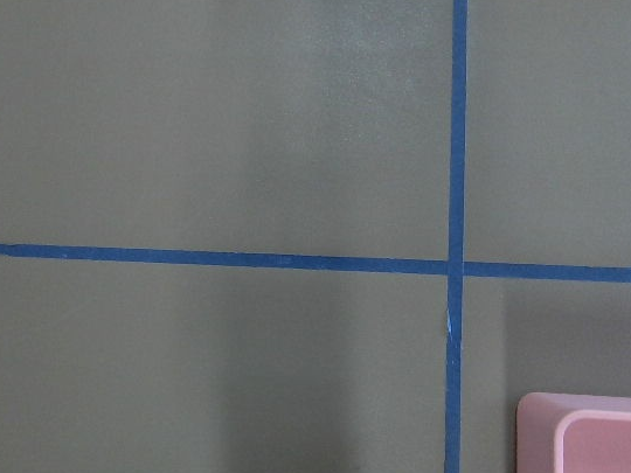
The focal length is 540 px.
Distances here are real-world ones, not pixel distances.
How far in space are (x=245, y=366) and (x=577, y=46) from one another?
0.332m

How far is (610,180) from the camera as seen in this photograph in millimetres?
379

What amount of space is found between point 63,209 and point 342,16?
10.26 inches

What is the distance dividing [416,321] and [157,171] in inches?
8.76

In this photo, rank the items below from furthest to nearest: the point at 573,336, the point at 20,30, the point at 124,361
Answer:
the point at 20,30 → the point at 124,361 → the point at 573,336

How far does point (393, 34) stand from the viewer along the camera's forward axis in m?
0.404

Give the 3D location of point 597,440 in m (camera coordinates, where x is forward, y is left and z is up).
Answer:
(0.361, -0.185, -0.134)

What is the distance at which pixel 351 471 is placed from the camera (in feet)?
1.230

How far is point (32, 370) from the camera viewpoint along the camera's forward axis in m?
0.402

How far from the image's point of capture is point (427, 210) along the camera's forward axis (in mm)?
388

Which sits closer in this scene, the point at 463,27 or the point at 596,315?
the point at 596,315

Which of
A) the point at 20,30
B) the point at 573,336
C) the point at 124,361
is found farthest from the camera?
the point at 20,30

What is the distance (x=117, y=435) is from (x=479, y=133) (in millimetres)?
341

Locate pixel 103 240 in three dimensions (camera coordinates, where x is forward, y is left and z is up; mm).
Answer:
(408, 161, -3)

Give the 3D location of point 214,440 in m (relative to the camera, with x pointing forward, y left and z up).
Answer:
(0.385, 0.072, -0.145)

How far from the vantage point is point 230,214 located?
0.401 meters

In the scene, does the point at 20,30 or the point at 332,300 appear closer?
the point at 332,300

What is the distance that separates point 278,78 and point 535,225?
0.708 feet

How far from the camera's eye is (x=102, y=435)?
393mm

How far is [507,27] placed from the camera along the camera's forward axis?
397 mm

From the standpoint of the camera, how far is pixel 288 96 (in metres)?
0.406

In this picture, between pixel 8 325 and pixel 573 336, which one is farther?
pixel 8 325

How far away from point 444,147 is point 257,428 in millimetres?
241
